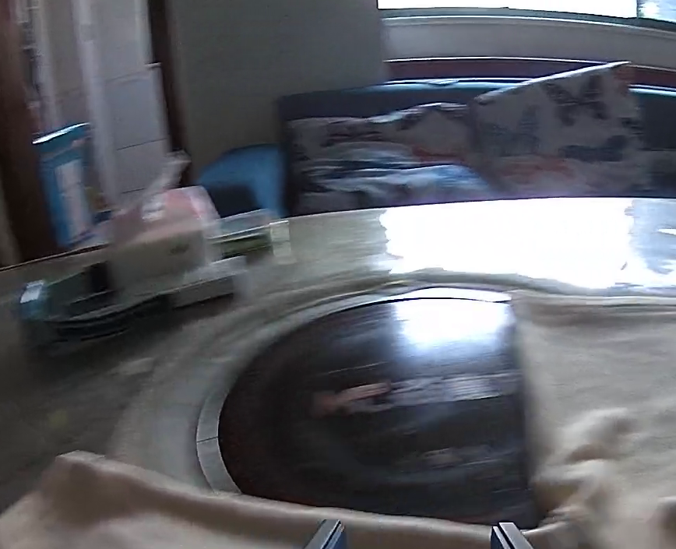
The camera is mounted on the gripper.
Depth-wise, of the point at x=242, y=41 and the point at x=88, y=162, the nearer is the point at x=242, y=41.
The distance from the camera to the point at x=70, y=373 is 1.2 ft.
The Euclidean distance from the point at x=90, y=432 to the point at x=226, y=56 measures 6.5 ft.
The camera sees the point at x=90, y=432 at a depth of 0.9 ft.
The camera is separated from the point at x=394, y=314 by 1.2 ft.
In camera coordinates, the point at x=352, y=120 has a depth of 6.3 ft.
